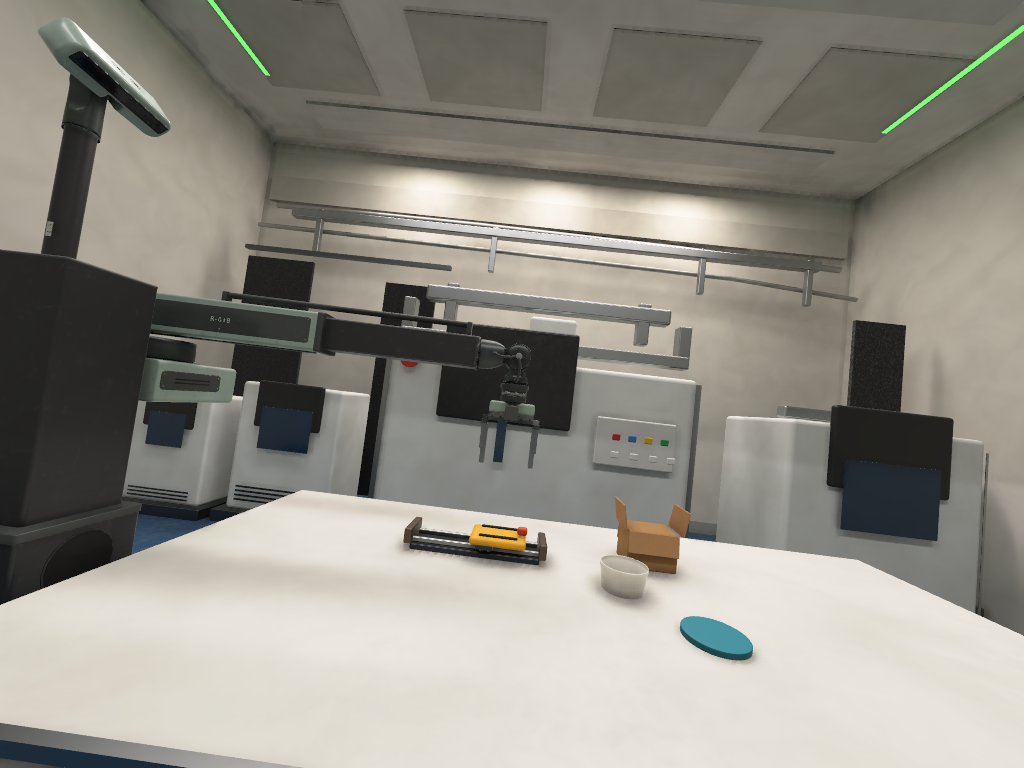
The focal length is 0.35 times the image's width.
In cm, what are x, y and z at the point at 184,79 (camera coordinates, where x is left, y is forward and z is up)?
(302.5, 366.9, 281.3)

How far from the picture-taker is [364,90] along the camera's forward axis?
12.737 feet

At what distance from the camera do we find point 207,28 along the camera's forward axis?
133.89 inches

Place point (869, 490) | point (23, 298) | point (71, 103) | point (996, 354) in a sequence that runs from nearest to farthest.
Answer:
point (23, 298), point (71, 103), point (869, 490), point (996, 354)

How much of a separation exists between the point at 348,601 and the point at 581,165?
16.708 ft

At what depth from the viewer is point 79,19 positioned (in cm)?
282.5

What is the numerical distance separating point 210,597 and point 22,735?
27.0 centimetres

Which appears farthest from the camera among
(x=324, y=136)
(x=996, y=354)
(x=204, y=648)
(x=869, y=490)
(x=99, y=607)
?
(x=324, y=136)

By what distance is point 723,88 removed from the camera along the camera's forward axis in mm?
3380

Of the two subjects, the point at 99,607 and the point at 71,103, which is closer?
the point at 99,607

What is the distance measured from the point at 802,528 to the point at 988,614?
7.188 ft

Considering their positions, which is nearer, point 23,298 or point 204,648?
point 204,648

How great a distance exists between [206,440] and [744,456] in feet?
13.604

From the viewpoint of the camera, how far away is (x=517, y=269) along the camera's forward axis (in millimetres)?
4770

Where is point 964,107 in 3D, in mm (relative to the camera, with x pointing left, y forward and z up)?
(-3764, 3304, 2300)

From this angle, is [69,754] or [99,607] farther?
[99,607]

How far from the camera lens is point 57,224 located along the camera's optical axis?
86.2 centimetres

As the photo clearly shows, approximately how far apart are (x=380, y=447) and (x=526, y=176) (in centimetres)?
384.6

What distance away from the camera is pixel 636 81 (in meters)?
3.412

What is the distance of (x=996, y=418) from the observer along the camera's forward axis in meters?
3.074

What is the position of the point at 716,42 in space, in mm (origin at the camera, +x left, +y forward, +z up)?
(-1537, 2985, 2567)

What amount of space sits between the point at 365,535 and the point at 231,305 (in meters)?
0.629

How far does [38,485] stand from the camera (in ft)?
2.128
